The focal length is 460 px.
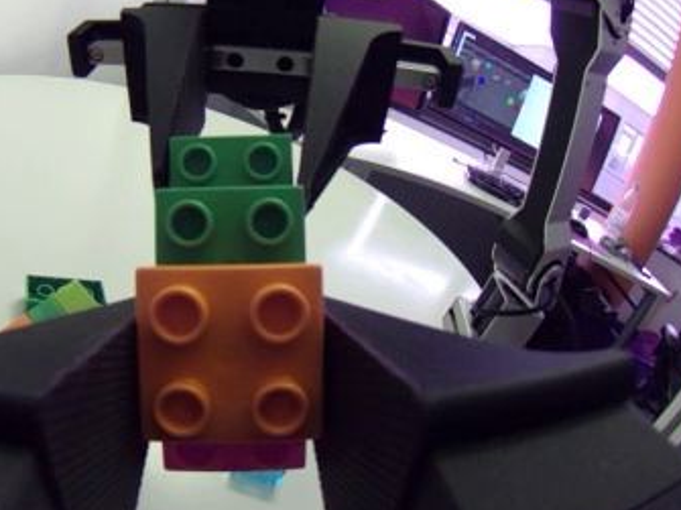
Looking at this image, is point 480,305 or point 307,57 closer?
point 307,57

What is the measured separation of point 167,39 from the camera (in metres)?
0.14

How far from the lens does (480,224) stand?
4.851ft

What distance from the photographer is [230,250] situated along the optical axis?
9.0 centimetres

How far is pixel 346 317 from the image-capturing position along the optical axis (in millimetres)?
84

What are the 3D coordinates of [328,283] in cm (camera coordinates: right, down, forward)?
(-1.4, 3.4, 55.0)

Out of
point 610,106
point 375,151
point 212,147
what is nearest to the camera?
point 212,147

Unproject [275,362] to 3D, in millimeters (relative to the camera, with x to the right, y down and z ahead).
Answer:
(-11, 20, 83)

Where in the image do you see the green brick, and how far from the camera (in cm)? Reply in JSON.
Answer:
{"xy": [234, 196], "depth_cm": 9.0}

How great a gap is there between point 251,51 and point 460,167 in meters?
1.65

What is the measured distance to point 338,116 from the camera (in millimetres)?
136

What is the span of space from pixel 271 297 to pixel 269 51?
0.12 metres

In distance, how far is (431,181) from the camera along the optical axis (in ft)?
4.43

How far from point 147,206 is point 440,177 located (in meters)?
1.06

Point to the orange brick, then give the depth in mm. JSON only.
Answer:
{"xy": [232, 346], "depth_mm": 82}

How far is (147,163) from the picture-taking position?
1.988 ft

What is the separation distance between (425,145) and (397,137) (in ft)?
0.57

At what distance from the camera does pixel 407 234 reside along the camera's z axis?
0.81 metres

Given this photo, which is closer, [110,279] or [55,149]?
[110,279]
